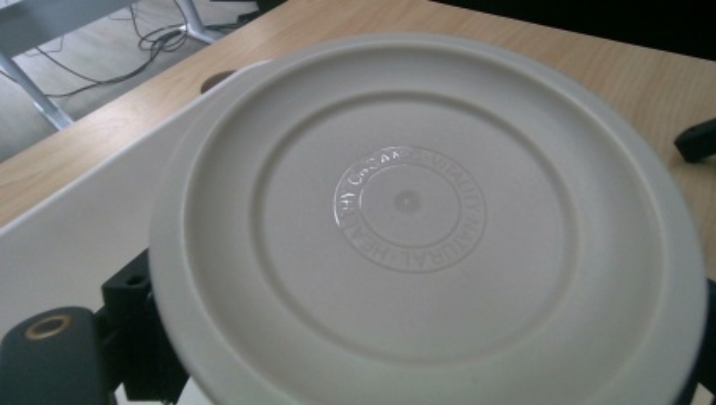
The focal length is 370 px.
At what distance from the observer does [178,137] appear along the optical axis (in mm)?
184

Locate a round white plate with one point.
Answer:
(423,210)

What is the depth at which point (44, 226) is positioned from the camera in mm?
152

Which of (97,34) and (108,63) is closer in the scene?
(108,63)

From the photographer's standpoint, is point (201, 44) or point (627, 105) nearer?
point (627, 105)

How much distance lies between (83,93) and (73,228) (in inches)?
71.99

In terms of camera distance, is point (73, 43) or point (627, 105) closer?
point (627, 105)

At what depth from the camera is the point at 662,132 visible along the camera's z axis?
0.884 feet

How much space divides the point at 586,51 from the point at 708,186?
0.17 m

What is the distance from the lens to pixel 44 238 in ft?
0.50

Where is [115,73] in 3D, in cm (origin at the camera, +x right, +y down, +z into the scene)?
(-108.6, -58.1, 162.8)

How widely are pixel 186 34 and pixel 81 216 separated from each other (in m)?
2.02

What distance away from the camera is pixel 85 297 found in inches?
6.93

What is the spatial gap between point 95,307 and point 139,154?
0.08 metres

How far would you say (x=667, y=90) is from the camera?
29.7 cm

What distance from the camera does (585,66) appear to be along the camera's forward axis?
0.33 meters

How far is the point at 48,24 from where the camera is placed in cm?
136.9

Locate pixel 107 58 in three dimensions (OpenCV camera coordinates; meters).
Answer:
(-1.190, -0.687, 1.723)
